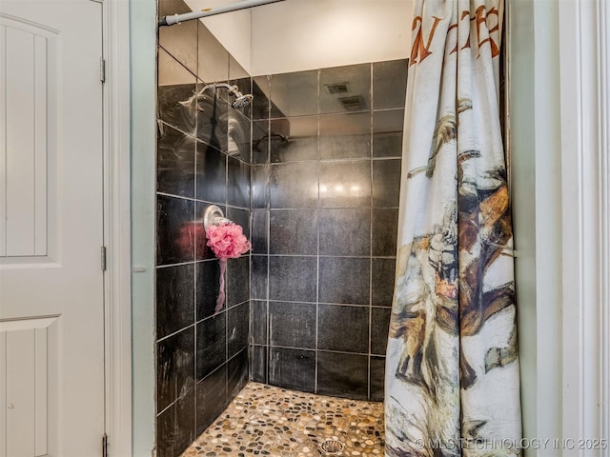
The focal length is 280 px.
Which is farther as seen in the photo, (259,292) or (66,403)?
(259,292)

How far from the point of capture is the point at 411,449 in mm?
883

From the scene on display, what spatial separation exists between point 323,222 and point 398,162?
544mm

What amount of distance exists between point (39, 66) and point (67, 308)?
30.8 inches

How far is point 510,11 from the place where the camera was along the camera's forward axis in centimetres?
82

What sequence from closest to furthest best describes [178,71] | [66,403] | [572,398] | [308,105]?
[572,398] < [66,403] < [178,71] < [308,105]

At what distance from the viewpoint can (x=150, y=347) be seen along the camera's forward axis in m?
1.04

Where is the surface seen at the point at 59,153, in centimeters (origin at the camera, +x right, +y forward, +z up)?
(-80, 92, 24)

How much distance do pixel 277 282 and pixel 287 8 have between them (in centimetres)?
171

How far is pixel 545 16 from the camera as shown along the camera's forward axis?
656 millimetres

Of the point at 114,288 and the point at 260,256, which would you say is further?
the point at 260,256

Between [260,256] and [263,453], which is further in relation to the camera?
[260,256]

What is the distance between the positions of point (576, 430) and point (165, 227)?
130 cm

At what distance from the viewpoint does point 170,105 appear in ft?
3.71

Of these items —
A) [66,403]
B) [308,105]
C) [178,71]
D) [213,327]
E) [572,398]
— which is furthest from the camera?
[308,105]

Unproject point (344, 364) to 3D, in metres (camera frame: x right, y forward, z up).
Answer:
(0.23, 1.66, -0.80)

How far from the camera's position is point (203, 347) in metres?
1.33

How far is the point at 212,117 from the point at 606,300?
152 cm

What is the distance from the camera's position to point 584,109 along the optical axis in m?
0.59

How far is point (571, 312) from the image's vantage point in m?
0.59

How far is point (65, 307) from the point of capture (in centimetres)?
92

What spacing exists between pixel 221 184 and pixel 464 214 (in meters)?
1.13

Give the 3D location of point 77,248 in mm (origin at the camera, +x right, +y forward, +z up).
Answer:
(-756, 938, -68)
